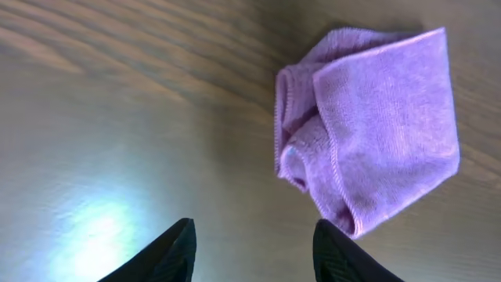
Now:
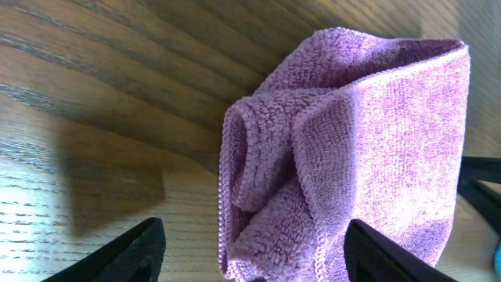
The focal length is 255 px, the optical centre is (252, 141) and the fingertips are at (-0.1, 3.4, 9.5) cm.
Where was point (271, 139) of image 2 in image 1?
[300, 85]
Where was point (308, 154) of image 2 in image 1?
[322, 95]
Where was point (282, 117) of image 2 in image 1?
[307, 74]
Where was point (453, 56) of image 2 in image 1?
[425, 35]
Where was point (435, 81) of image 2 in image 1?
[411, 53]
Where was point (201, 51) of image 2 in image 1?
[264, 48]
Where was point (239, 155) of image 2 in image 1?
[284, 95]
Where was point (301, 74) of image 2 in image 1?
[320, 56]
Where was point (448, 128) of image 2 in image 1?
[430, 84]
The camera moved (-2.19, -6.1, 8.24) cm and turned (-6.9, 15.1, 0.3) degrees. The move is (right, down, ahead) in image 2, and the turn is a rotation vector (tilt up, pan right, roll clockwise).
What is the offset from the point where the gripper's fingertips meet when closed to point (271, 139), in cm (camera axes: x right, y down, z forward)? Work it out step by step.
Match in image 1: (300, 85)
Lens distortion: small
Without the rotation = (300, 85) rotated by (6.9, -15.1, -0.3) degrees = (232, 53)
Parallax in y = 53 - 139 = -86 px
Pixels from centre = 53 - 141 = -88 px
Depth = (focal length * move down - pixels from centre * move ahead) / parallax = (255 * (-6.1) - (-88) * 8.24) / (-86) = (-1555.5 - (-725.12)) / (-86) = -830.38 / (-86) = 9.7 cm
Right of the camera = (x - centre x) * depth / focal length = (271 - 252) * 9.7 / 255 = 0.7 cm
Down from the camera = (y - centre y) * depth / focal length = (139 - 141) * 9.7 / 255 = -0.1 cm
Offset = (right, down, depth) - fingertips = (0.7, -0.1, 9.7) - (-0.1, 3.4, 9.5) = (0.8, -3.5, 0.2) cm
Would closing now pinch that exact spot? no
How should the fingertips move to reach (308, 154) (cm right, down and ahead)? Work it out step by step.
Match in image 1: (322, 95)
Lens distortion: small
Without the rotation = (322, 95) rotated by (6.9, -15.1, -0.3) degrees = (254, 64)
Parallax in y = 64 - 154 = -90 px
Pixels from centre = 64 - 141 = -77 px
Depth = (focal length * move down - pixels from centre * move ahead) / parallax = (255 * (-6.1) - (-77) * 8.24) / (-90) = (-1555.5 - (-634.48)) / (-90) = -921.02 / (-90) = 10.2 cm
Right of the camera = (x - centre x) * depth / focal length = (308 - 252) * 10.2 / 255 = 2.2 cm
Down from the camera = (y - centre y) * depth / focal length = (154 - 141) * 10.2 / 255 = 0.5 cm
Offset = (right, down, depth) - fingertips = (2.2, 0.5, 10.2) - (-0.1, 3.4, 9.5) = (2.3, -2.9, 0.7) cm
Would closing now pinch that exact spot? no
